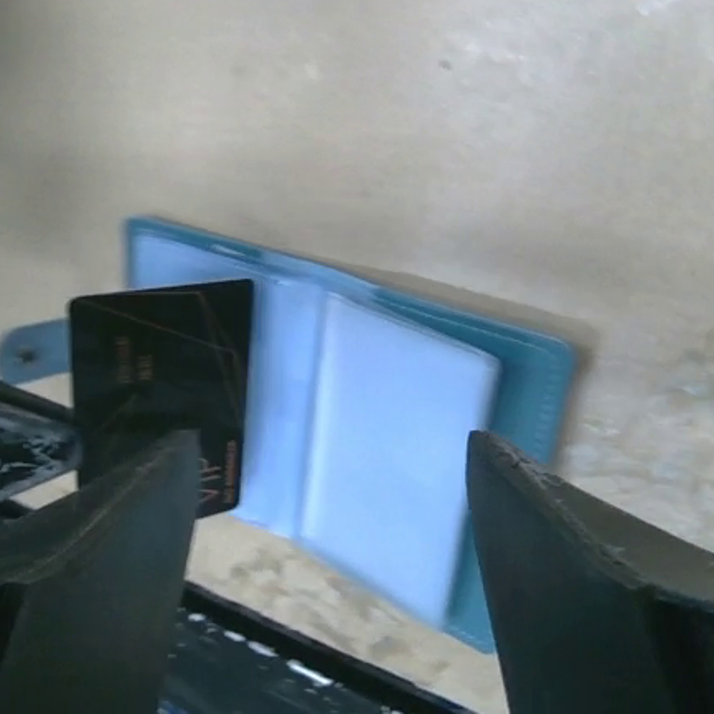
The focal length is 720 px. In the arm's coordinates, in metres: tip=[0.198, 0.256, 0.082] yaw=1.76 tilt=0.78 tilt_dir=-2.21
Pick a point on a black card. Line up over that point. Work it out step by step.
Black card: at (159, 342)
Where the gripper would land: (455, 374)
Gap right in the picture ~ -0.075 m
Gap up in the picture ~ 0.006 m
Picture right, in the arm's axes = (cos(yaw), sin(yaw)) = (cos(1.76), sin(1.76)) = (-0.188, 0.982)
Picture up, in the arm's axes = (-sin(yaw), cos(yaw)) = (-0.982, -0.188)
Move = gap right * picture right + gap up * picture up = -0.075 * (-0.188, 0.982) + 0.006 * (-0.982, -0.188) = (0.008, -0.075) m
Goal = tip + move = (0.198, 0.256) + (0.008, -0.075) = (0.206, 0.181) m
Length of the move = sqrt(0.008**2 + (-0.075)**2) = 0.075 m
Lined up before the move (within 0.02 m)? 0.075 >= 0.02, so no
